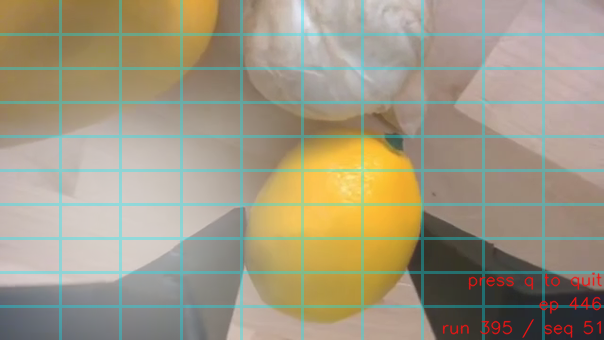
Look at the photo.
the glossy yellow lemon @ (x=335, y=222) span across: 47mm
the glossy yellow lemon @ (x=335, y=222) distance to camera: 79mm
